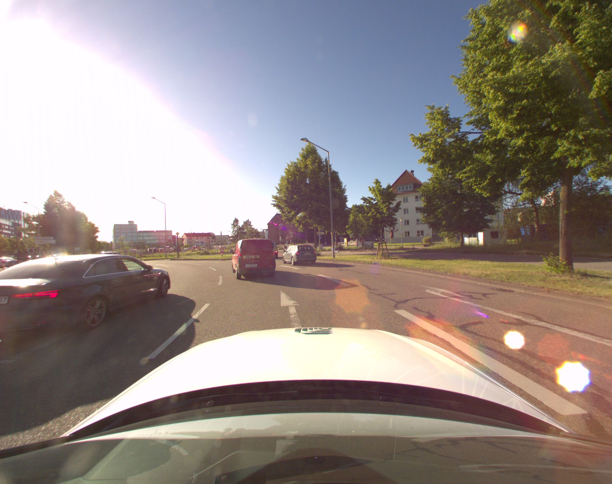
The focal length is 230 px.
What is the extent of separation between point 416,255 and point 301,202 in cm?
1126

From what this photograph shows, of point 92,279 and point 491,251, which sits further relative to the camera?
point 491,251

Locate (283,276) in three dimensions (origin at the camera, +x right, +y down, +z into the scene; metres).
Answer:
(-1.25, 1.62, 10.61)

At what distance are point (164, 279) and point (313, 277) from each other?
5357mm

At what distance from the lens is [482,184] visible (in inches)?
361

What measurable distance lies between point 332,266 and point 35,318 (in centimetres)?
1151

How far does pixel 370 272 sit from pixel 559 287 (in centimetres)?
596

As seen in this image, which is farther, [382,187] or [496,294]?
[382,187]

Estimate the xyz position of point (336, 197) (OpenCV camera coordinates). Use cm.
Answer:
(276, -445, 2388)

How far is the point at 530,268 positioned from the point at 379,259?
7957 mm

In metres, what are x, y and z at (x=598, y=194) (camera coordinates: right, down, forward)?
(23.56, -3.73, 18.72)

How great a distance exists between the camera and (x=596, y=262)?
9694 mm

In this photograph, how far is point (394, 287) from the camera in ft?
23.7

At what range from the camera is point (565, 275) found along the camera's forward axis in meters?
7.15

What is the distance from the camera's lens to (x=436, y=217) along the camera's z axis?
64.0ft

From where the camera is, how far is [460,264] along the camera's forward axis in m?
11.1

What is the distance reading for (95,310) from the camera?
175 inches

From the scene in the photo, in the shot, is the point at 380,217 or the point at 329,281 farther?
the point at 380,217

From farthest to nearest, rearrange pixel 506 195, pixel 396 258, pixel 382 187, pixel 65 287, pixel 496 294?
pixel 506 195
pixel 382 187
pixel 396 258
pixel 496 294
pixel 65 287

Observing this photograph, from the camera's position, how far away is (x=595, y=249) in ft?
38.4

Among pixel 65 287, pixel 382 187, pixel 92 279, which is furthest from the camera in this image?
pixel 382 187

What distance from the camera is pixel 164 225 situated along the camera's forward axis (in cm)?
4026

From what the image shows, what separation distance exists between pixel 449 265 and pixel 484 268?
1.62 meters
